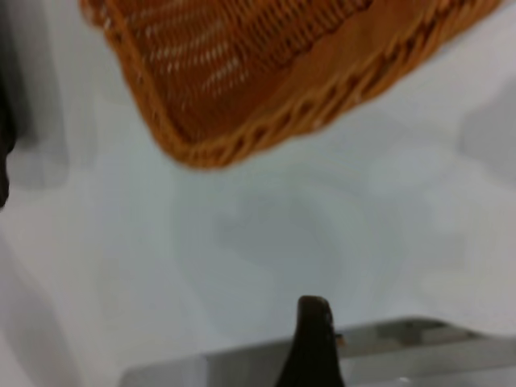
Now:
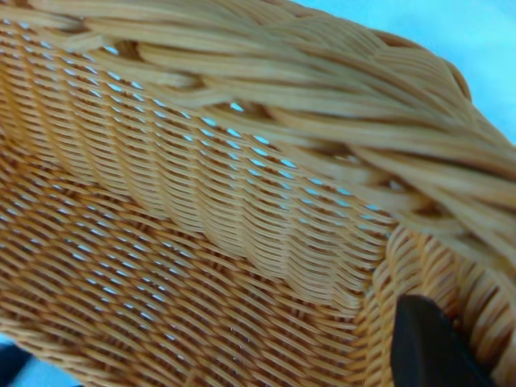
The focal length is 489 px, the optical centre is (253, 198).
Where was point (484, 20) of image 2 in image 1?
out of view
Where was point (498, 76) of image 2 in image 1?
out of view
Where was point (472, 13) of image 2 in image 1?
out of view
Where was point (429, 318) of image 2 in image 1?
on the gripper
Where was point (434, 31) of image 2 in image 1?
out of view
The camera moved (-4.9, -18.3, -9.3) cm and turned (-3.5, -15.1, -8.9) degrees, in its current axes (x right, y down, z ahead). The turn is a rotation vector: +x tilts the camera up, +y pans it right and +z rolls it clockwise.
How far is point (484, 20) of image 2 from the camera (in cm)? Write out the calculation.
In image 1: out of view, so can't triangulate
Depth by eye ≈ 31.0 cm
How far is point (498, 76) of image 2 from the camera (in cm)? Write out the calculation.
In image 1: out of view, so can't triangulate
Depth by eye ≈ 31.4 cm
